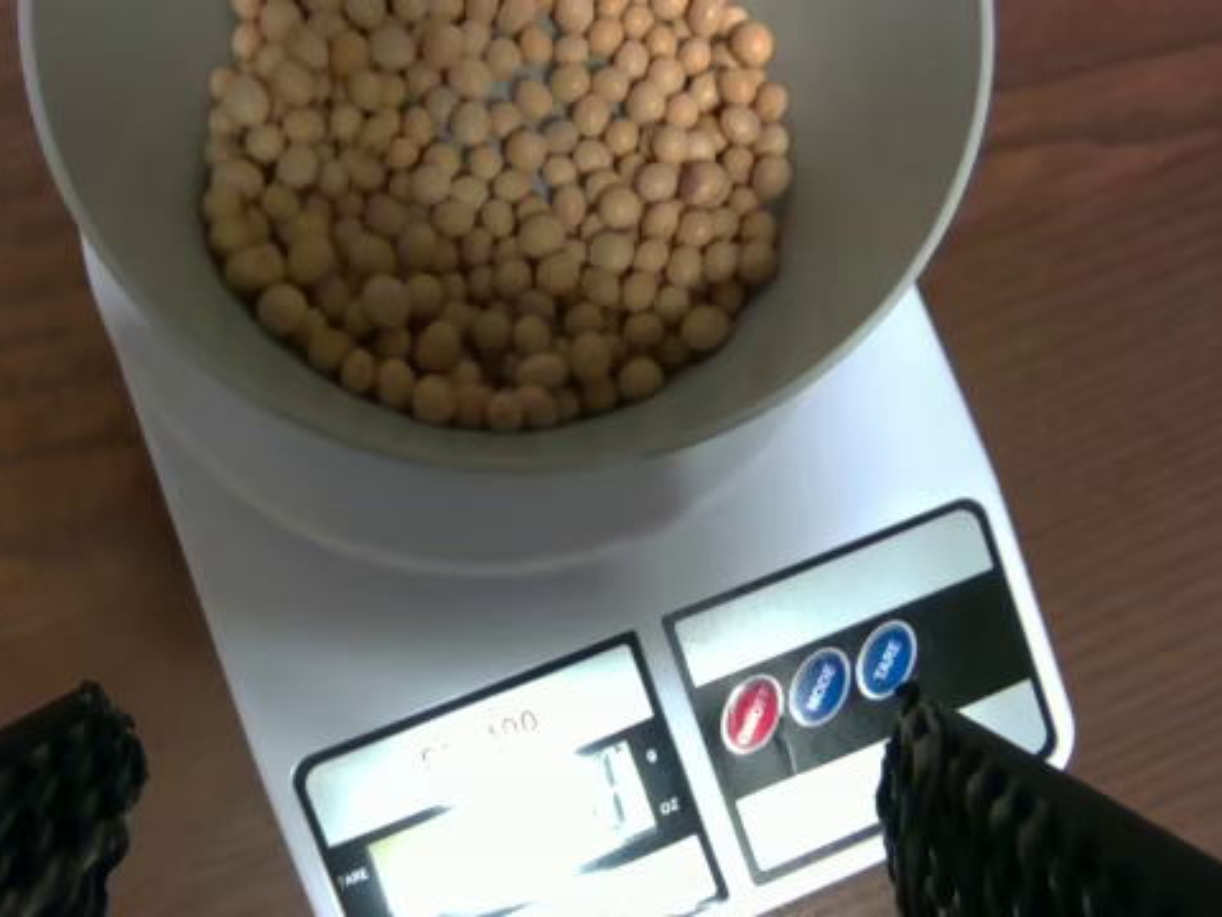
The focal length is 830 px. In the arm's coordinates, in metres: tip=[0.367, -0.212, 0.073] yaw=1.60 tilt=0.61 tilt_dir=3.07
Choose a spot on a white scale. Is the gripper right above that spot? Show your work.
White scale: pixel (566, 666)
Where the gripper would land: (492, 689)
Error right in the image ≈ 0.014 m
Error up in the image ≈ 0.005 m
Image right, in the arm's axes = (cos(yaw), sin(yaw)) = (cos(1.60), sin(1.60)) = (-0.029, 1.000)
Image up, in the arm's axes = (-sin(yaw), cos(yaw)) = (-1.000, -0.029)
Move = error right × image right + error up × image up = 0.014 × (-0.029, 1.000) + 0.005 × (-1.000, -0.029) = (-0.005, 0.014) m
New position = tip + move = (0.367, -0.212) + (-0.005, 0.014) = (0.362, -0.198) m
Distance to move = √((-0.005)² + 0.014²) = 0.015 m
Lined up (within 0.02 m)? 0.015 < 0.02, so yes
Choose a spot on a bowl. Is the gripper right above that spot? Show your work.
Bowl: pixel (882, 62)
Where the gripper would land: (492, 689)
Error right in the image ≈ 0.055 m
Error up in the image ≈ 0.095 m
Image right, in the arm's axes = (cos(yaw), sin(yaw)) = (cos(1.60), sin(1.60)) = (-0.029, 1.000)
Image up, in the arm's axes = (-sin(yaw), cos(yaw)) = (-1.000, -0.029)
Move = error right × image right + error up × image up = 0.055 × (-0.029, 1.000) + 0.095 × (-1.000, -0.029) = (-0.097, 0.052) m
New position = tip + move = (0.367, -0.212) + (-0.097, 0.052) = (0.270, -0.160) m
Distance to move = √((-0.097)² + 0.052²) = 0.110 m
Lined up (within 0.02 m)? 0.110 ≥ 0.02, so no
